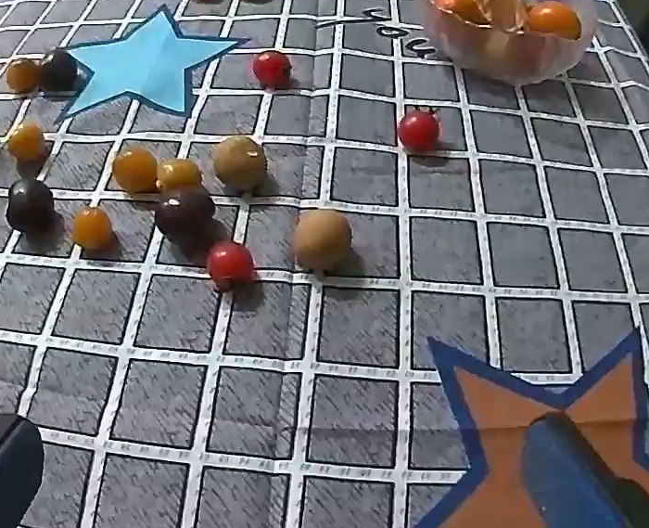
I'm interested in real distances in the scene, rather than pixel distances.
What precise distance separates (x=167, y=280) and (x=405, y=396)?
0.115 m

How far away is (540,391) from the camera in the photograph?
0.225 metres

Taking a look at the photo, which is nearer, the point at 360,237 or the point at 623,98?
the point at 360,237

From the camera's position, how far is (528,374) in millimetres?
229

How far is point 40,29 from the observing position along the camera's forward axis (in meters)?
0.368

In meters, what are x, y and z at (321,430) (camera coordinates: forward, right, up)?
(0.212, -0.001, -0.063)

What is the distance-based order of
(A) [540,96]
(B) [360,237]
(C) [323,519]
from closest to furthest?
(C) [323,519]
(B) [360,237]
(A) [540,96]

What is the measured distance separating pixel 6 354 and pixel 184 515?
0.108 metres

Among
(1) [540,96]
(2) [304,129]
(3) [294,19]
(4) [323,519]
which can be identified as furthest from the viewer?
(3) [294,19]

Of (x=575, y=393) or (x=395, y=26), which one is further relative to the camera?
(x=395, y=26)

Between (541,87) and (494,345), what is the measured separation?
19.5 cm

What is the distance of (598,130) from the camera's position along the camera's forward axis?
1.052 feet

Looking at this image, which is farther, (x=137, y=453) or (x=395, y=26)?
(x=395, y=26)

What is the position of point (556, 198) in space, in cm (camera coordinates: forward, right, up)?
(28.6, 12.4, 3.5)

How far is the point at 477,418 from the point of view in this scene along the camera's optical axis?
8.56 inches

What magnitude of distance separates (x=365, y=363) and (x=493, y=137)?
15.8cm

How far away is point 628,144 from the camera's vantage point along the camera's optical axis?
1.027 ft

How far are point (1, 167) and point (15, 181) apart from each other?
0.015 metres

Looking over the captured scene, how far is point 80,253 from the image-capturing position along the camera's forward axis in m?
0.255

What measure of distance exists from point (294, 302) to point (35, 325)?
0.117m

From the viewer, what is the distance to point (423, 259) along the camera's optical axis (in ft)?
0.855

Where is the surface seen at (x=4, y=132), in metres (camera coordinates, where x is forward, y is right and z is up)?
(0.304, -0.195, 0.081)

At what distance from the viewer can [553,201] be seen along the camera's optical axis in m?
0.285
